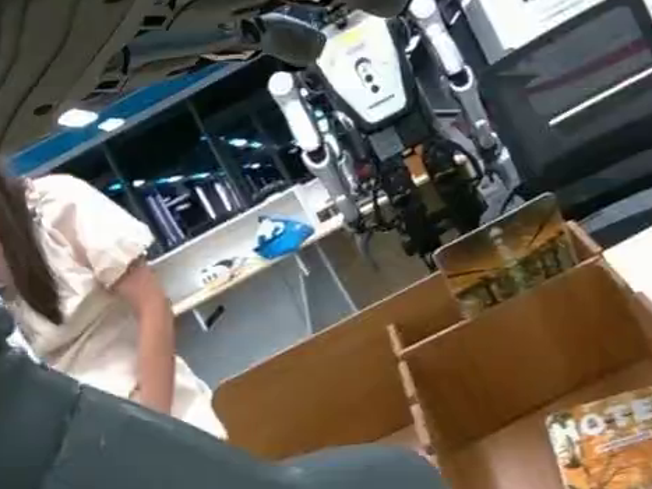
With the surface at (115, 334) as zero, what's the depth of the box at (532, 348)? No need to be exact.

-88 cm

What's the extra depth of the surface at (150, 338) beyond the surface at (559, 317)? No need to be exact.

89 cm

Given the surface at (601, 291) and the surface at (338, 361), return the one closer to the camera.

the surface at (601, 291)

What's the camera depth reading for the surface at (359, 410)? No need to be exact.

30 cm

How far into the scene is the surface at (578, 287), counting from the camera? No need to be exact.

26 cm

